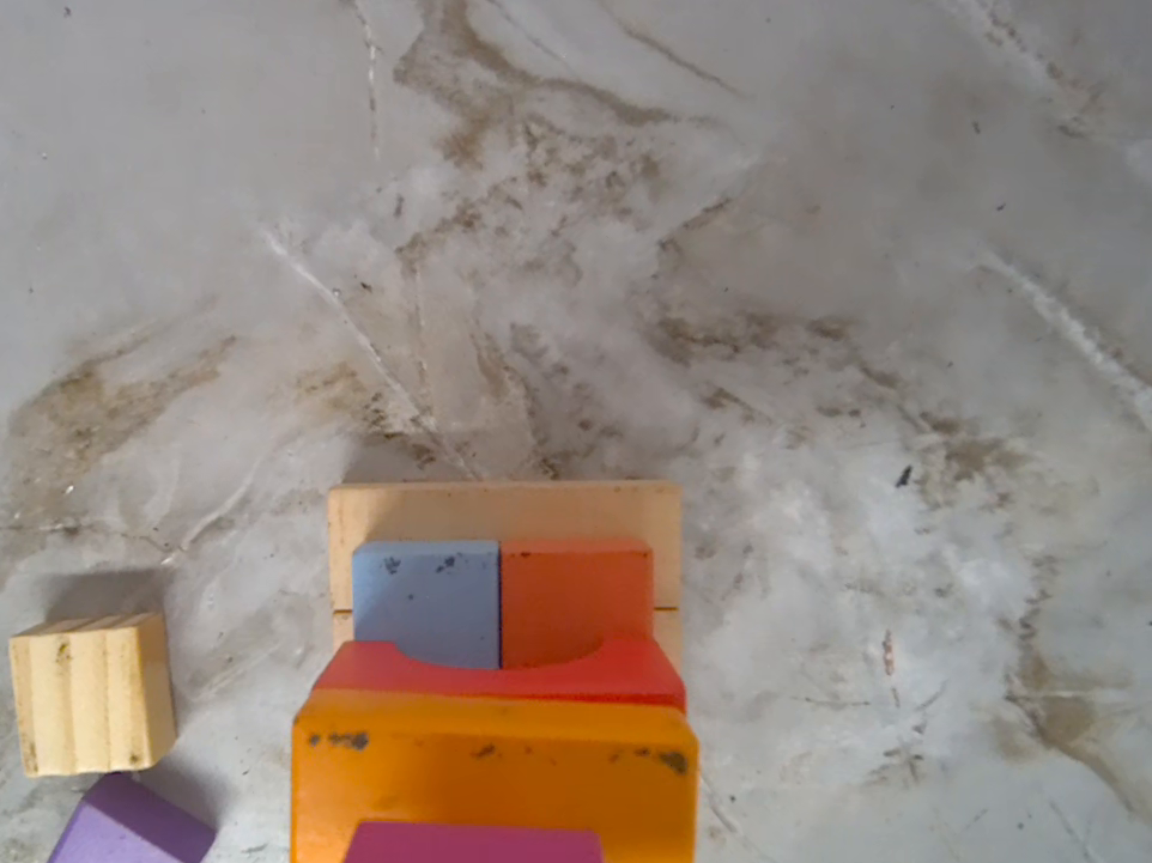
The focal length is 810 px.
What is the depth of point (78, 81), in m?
0.181
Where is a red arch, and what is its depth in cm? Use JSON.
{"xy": [497, 682], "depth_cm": 13.2}
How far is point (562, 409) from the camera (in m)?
0.183
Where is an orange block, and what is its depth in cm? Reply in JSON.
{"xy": [497, 790], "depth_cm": 11.3}
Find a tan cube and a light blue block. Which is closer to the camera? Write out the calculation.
Tan cube: at (90, 694), depth ≈ 17.7 cm
Light blue block: at (425, 599), depth ≈ 15.7 cm
Comparison: 15.7 < 17.7
Closer to the camera: light blue block
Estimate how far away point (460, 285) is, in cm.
18.1
